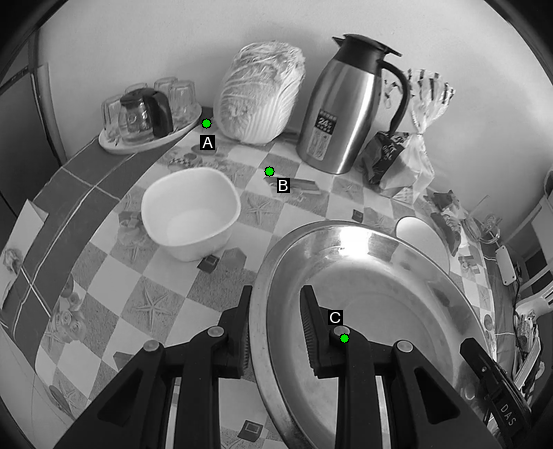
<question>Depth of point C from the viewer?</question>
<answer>~2.7 inches</answer>
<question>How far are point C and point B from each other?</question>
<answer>~12.7 inches</answer>
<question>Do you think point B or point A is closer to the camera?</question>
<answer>point B</answer>
